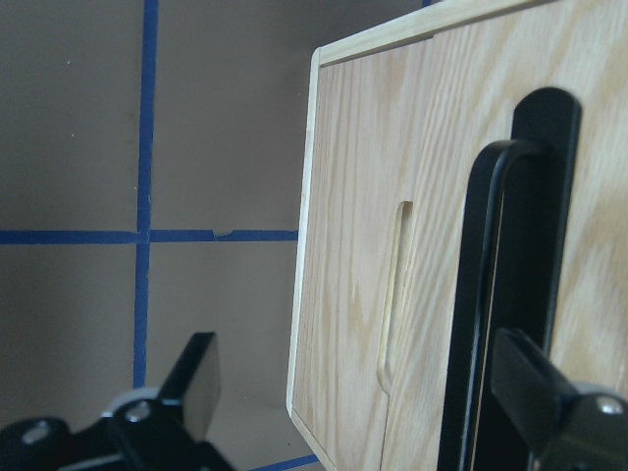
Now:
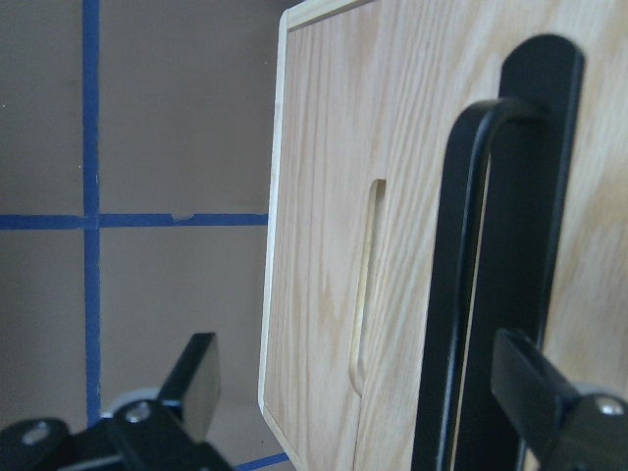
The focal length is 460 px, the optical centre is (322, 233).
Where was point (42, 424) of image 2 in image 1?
on the gripper
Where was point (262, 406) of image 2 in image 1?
[290, 409]
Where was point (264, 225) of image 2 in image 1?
[295, 240]
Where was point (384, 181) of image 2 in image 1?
[410, 203]
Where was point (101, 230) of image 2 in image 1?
[151, 244]
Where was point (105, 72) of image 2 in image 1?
[159, 104]
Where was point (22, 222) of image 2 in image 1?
[83, 237]
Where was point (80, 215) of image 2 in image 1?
[134, 231]
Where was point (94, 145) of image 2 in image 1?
[148, 169]
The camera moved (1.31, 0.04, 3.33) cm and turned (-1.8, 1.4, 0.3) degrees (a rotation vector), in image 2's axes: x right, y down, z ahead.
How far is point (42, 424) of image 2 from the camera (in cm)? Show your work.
In image 1: it moves with the camera, so can't triangulate
Depth by eye ≈ 9.5 cm
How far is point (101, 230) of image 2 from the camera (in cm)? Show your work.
In image 1: (151, 244)
Lens distortion: small
Without the rotation = (151, 244) rotated by (1.8, -1.4, -0.3) degrees = (138, 231)
Disparity in x = 138 - 101 = 37 px
Pixels from centre = 138 - 322 = -184 px
Depth = (focal length * move right - pixels from centre * move ahead) / disparity = (460 * 1.31 - (-184) * 3.33) / 37 = (602.6 - (-612.72)) / 37 = 1215.32 / 37 = 32.8 cm
